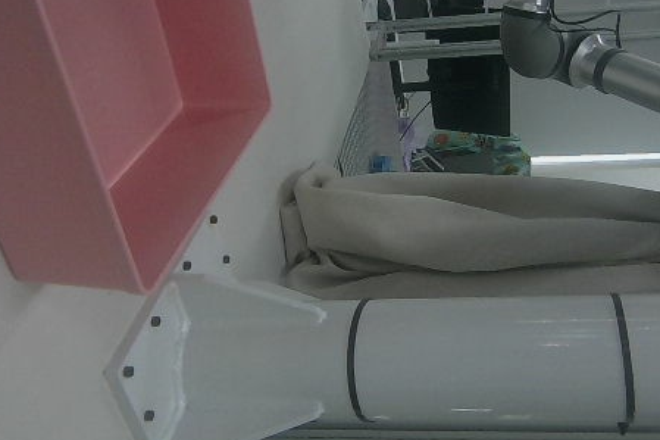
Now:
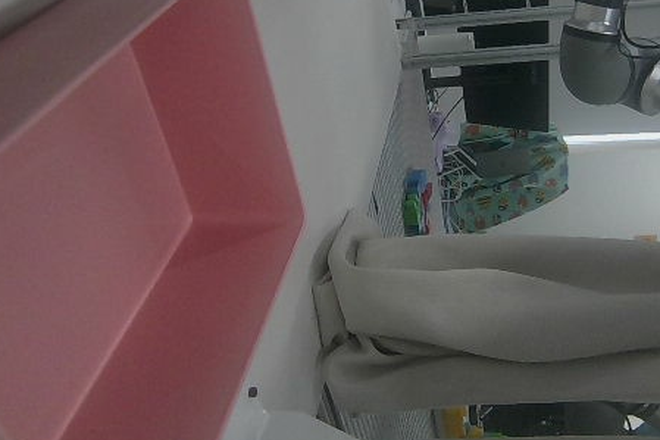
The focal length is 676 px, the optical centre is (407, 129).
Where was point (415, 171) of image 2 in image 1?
[380, 156]
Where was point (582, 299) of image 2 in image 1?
[507, 220]
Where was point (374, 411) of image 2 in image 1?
hidden
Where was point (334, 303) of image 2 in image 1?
[298, 224]
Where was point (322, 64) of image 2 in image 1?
[294, 28]
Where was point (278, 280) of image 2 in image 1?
[248, 137]
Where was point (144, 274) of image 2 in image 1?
[146, 130]
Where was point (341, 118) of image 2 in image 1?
[310, 80]
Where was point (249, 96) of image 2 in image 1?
[230, 0]
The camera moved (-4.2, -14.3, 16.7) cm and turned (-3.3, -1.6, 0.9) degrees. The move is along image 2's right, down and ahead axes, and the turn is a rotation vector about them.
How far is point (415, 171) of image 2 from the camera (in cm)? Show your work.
Same point in image 1: (380, 156)
Lens distortion: small
Without the rotation = (380, 156) rotated by (3.3, 1.6, -0.9) degrees = (399, 117)
Shift in y = 117 - 171 = -54 px
Pixels from centre = 117 - 129 = -12 px
Depth = (focal length * move down - pixels from centre * move ahead) / shift = (676 * (-14.3) - (-12) * 16.7) / (-54) = (-9666.8 - (-200.4)) / (-54) = -9466.4 / (-54) = 175.3 cm
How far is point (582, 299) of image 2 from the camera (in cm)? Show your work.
Same point in image 1: (507, 220)
Lens distortion: small
Without the rotation = (507, 220) rotated by (3.3, 1.6, -0.9) degrees = (527, 179)
Shift in y = 179 - 299 = -120 px
Pixels from centre = 179 - 129 = 50 px
Depth = (focal length * move down - pixels from centre * move ahead) / shift = (676 * (-14.3) - 50 * 16.7) / (-120) = (-9666.8 - 835) / (-120) = -10501.8 / (-120) = 87.5 cm
